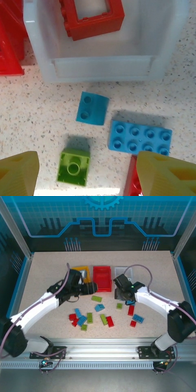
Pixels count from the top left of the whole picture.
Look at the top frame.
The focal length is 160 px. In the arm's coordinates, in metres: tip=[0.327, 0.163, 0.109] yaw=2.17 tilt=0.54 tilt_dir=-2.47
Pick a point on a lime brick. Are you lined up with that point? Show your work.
Lime brick: at (73, 167)
Spot straight below the gripper: (90, 135)
Offset right in the image ~ -0.019 m
Offset up in the image ~ -0.031 m
Image right, in the arm's axes = (cos(yaw), sin(yaw)) = (cos(2.17), sin(2.17)) = (-0.564, 0.826)
Image up, in the arm's axes = (-sin(yaw), cos(yaw)) = (-0.826, -0.564)
Move = offset right * image right + offset up * image up = -0.019 * (-0.564, 0.826) + (-0.031) * (-0.826, -0.564) = (0.036, 0.002) m
New position = tip + move = (0.327, 0.163) + (0.036, 0.002) = (0.363, 0.165) m
Length of the move = sqrt(0.036**2 + 0.002**2) = 0.036 m
Lined up (within 0.02 m)? 0.036 >= 0.02, so no
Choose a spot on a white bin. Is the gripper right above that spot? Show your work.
White bin: at (103, 67)
Spot straight below the gripper: (90, 135)
Offset right in the image ~ 0.014 m
Offset up in the image ~ 0.069 m
Image right, in the arm's axes = (cos(yaw), sin(yaw)) = (cos(2.17), sin(2.17)) = (-0.564, 0.826)
Image up, in the arm's axes = (-sin(yaw), cos(yaw)) = (-0.826, -0.564)
Move = offset right * image right + offset up * image up = 0.014 * (-0.564, 0.826) + 0.069 * (-0.826, -0.564) = (-0.065, -0.027) m
New position = tip + move = (0.327, 0.163) + (-0.065, -0.027) = (0.262, 0.136) m
Length of the move = sqrt((-0.065)**2 + (-0.027)**2) = 0.070 m
Lined up (within 0.02 m)? 0.070 >= 0.02, so no
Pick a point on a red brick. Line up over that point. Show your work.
Red brick: at (94, 18)
Spot straight below the gripper: (90, 135)
Offset right in the image ~ 0.006 m
Offset up in the image ~ 0.123 m
Image right, in the arm's axes = (cos(yaw), sin(yaw)) = (cos(2.17), sin(2.17)) = (-0.564, 0.826)
Image up, in the arm's axes = (-sin(yaw), cos(yaw)) = (-0.826, -0.564)
Move = offset right * image right + offset up * image up = 0.006 * (-0.564, 0.826) + 0.123 * (-0.826, -0.564) = (-0.105, -0.064) m
New position = tip + move = (0.327, 0.163) + (-0.105, -0.064) = (0.222, 0.099) m
Length of the move = sqrt((-0.105)**2 + (-0.064)**2) = 0.123 m
Lined up before moving (within 0.02 m)? 0.123 >= 0.02, so no
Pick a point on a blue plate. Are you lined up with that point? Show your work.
Blue plate: at (139, 137)
Spot straight below the gripper: (90, 135)
Offset right in the image ~ 0.052 m
Offset up in the image ~ 0.001 m
Image right, in the arm's axes = (cos(yaw), sin(yaw)) = (cos(2.17), sin(2.17)) = (-0.564, 0.826)
Image up, in the arm's axes = (-sin(yaw), cos(yaw)) = (-0.826, -0.564)
Move = offset right * image right + offset up * image up = 0.052 * (-0.564, 0.826) + 0.001 * (-0.826, -0.564) = (-0.030, 0.042) m
New position = tip + move = (0.327, 0.163) + (-0.030, 0.042) = (0.297, 0.205) m
Length of the move = sqrt((-0.030)**2 + 0.042**2) = 0.052 m
Lined up (within 0.02 m)? 0.052 >= 0.02, so no
